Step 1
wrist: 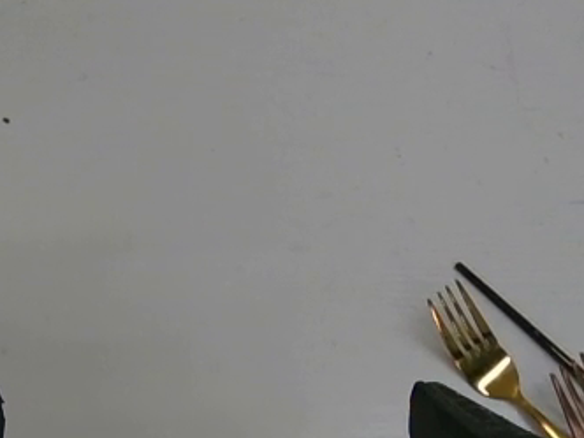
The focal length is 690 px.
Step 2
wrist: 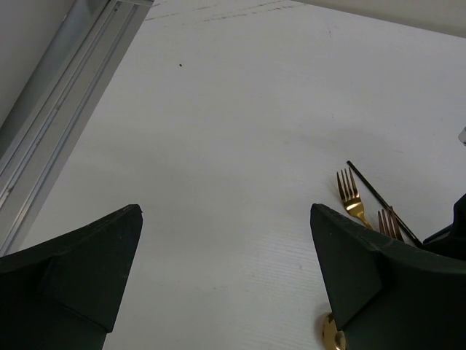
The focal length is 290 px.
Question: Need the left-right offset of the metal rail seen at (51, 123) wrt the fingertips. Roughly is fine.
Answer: Left: 23 cm

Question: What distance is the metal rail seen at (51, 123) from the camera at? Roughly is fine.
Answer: About 37 cm

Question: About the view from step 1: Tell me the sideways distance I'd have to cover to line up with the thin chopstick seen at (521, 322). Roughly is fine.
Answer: Right: 15 cm

